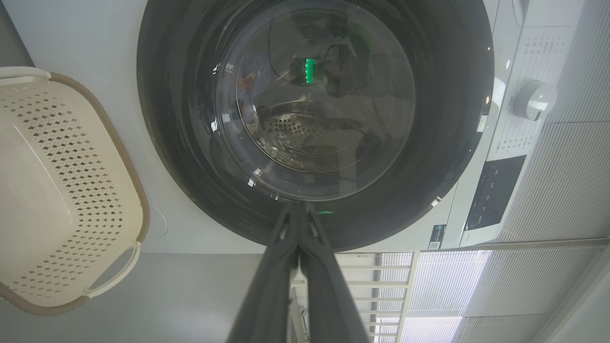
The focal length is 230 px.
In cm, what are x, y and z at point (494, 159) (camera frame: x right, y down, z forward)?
(31.6, -4.0, 38.2)

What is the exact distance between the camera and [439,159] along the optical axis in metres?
0.34

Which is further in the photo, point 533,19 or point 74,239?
point 74,239

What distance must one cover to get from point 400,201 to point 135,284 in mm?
645

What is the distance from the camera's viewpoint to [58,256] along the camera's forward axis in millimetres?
371

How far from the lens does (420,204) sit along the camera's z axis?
376 millimetres

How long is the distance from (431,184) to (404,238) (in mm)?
158

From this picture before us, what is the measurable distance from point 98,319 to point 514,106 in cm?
85.6

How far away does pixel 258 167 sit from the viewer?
0.41 m

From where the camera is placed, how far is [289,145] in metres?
0.40

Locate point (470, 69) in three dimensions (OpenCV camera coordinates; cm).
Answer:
(20.3, -14.3, 28.1)

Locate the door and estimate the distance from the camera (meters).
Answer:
(443, 142), 0.329 meters

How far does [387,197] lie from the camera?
39.0 cm

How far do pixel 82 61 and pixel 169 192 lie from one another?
0.25 meters

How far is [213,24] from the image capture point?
11.37 inches

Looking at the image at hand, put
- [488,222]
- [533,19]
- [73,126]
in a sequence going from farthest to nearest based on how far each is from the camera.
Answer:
[488,222] → [73,126] → [533,19]

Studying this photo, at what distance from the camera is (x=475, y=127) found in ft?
1.01

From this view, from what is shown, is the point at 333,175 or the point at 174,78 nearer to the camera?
the point at 174,78
